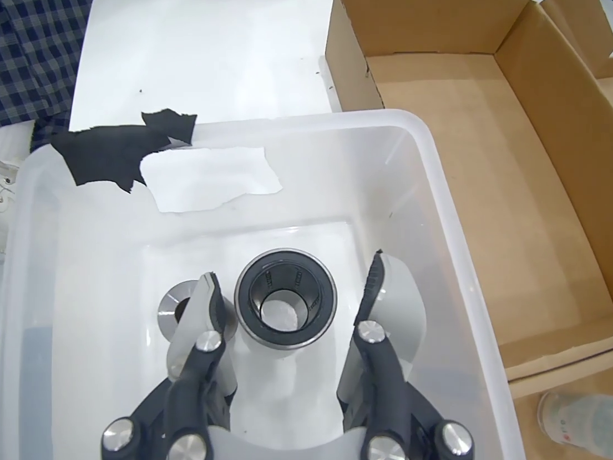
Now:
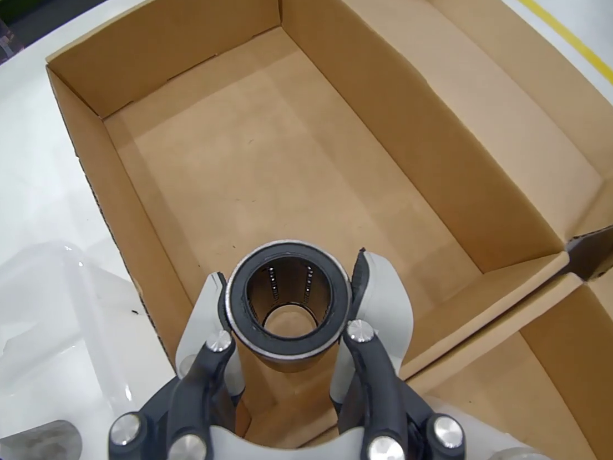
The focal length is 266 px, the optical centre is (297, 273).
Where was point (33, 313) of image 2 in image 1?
[298, 177]
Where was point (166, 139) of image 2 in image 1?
[386, 97]
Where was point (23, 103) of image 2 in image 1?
[246, 9]
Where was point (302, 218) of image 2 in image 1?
[491, 207]
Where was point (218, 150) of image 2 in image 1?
[430, 125]
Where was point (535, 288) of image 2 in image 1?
out of view
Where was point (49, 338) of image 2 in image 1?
[255, 214]
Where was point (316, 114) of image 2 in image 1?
[513, 133]
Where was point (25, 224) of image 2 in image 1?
[229, 110]
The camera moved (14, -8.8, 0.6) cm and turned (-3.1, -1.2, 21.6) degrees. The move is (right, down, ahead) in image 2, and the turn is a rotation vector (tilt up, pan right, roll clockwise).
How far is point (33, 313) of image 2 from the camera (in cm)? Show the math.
Match in image 1: (298, 177)
Lens distortion: too large to triangulate
Depth by eye ≈ 15.4 cm
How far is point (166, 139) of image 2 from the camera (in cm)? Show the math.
Match in image 1: (386, 97)
Lens distortion: too large to triangulate
Depth by eye ≈ 23.9 cm
